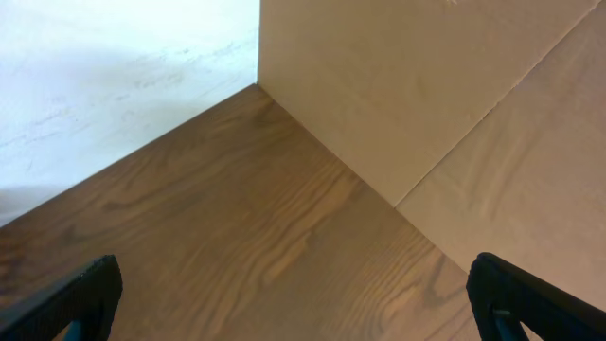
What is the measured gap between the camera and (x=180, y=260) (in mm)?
502

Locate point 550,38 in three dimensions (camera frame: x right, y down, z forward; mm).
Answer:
(227, -118, 275)

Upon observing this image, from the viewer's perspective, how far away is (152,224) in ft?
1.726

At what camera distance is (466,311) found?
0.518 m

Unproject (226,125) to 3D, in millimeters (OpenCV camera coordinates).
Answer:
(-156, -93, 651)

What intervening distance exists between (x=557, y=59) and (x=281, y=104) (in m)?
0.499

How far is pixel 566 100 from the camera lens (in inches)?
11.57

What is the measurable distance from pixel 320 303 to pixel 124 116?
0.452 metres

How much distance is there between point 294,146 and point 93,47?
376mm

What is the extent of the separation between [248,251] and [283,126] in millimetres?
279

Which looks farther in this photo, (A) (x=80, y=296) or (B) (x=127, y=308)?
(B) (x=127, y=308)

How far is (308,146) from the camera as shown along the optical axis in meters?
0.650

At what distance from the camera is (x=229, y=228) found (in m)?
0.540

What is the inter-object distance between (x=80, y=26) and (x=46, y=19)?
0.034 meters

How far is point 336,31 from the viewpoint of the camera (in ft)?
1.491

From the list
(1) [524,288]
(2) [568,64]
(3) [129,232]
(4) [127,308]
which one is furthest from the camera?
(3) [129,232]

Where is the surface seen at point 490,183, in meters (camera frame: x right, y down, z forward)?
(0.254, 0.019, 0.407)

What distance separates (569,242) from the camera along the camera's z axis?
0.371 m

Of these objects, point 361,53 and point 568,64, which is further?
point 361,53

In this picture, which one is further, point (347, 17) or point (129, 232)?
point (129, 232)

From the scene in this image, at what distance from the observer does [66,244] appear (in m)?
0.492

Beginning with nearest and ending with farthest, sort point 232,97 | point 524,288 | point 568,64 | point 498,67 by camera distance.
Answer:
point 524,288, point 568,64, point 498,67, point 232,97

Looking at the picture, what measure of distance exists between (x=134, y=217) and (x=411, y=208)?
1.609ft
